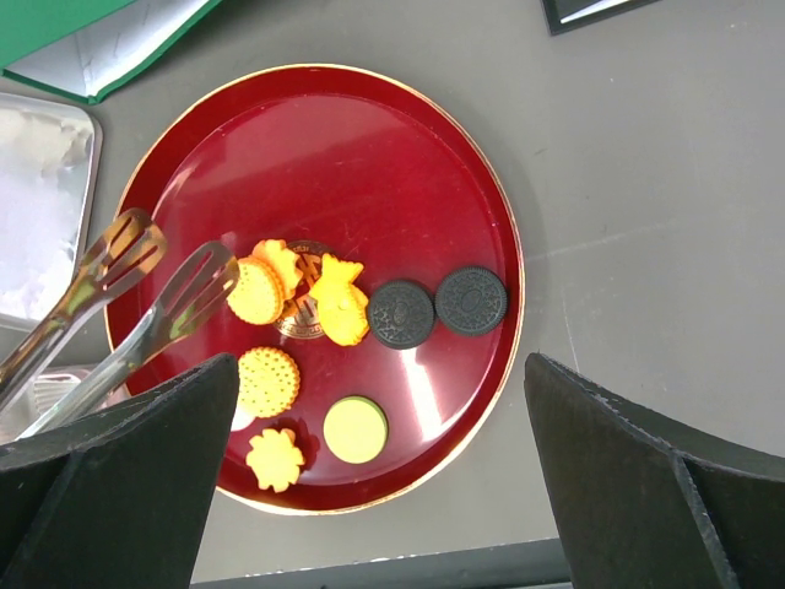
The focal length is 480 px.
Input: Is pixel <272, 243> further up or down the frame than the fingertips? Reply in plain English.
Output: In the frame, pixel <272, 243> appears further up.
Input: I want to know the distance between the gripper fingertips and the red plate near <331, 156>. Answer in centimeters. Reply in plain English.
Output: The red plate near <331, 156> sits 22.7 centimetres from the gripper's fingertips.
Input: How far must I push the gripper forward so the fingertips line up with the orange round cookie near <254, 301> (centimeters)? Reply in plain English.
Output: In the gripper's forward direction, the gap from the tips to the orange round cookie near <254, 301> measures 13.1 centimetres.
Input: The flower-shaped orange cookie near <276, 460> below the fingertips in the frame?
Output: Yes.
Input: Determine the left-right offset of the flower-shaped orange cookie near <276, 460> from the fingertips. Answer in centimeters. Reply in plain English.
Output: The TCP must translate sideways to align with the flower-shaped orange cookie near <276, 460>, by 7.7 centimetres to the left.
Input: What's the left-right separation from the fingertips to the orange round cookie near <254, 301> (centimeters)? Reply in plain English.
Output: The left/right displacement of the orange round cookie near <254, 301> relative to the tool tip is 9.1 centimetres to the left.
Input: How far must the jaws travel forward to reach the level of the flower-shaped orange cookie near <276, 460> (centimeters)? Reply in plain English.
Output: Projected onto the approach axis, the distance from the fingertips to the flower-shaped orange cookie near <276, 460> comes to 4.8 centimetres.
